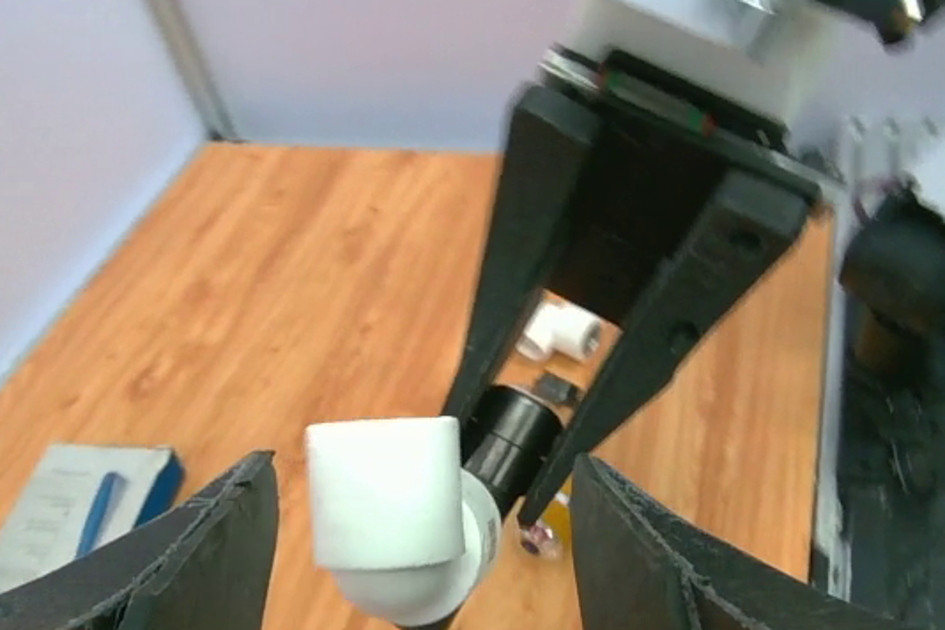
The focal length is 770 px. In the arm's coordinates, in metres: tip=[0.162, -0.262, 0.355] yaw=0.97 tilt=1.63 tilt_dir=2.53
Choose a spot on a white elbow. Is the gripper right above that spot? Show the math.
White elbow: pixel (383, 515)
Where the gripper would land: (444, 530)
Offset right in the picture ≈ -0.011 m
Offset up in the picture ≈ -0.004 m
Picture right, in the arm's axes = (cos(yaw), sin(yaw)) = (cos(0.97), sin(0.97)) = (0.565, 0.825)
Picture up, in the arm's axes = (-sin(yaw), cos(yaw)) = (-0.825, 0.565)
Move = offset right × picture right + offset up × picture up = -0.011 × (0.565, 0.825) + (-0.004) × (-0.825, 0.565) = (-0.003, -0.011) m
Target = tip + move = (0.162, -0.262) + (-0.003, -0.011) = (0.159, -0.273) m
Length of the move = √((-0.003)² + (-0.011)²) = 0.011 m
Lined up (within 0.02 m)? 0.011 < 0.02, so yes
